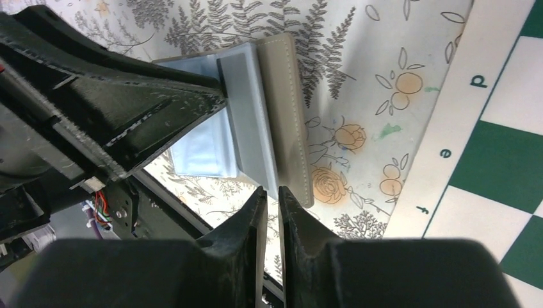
Say the depth of the point at 22,153. Report lengths in centimetres.
Approximately 16 centimeters
How far does the point at 303,124 lie from the point of view of this shot, in centimetres?
Approximately 16 centimeters
How much distance separates the camera from the point at 511,146, in centimetres?
Approximately 13 centimeters
Which one is closer up, the point at 421,89 or the point at 314,80?
The point at 421,89
More than 9 centimeters between the camera and the point at 432,212? Write 1 for yes and 0 for no.
1
Work out how far the point at 129,167 is from the camera's viewpoint. Report lengths in centimetres.
Approximately 18 centimeters
What is the true 3D distance from the point at 129,167 to the point at 432,212, in centimetres?
Approximately 18 centimeters
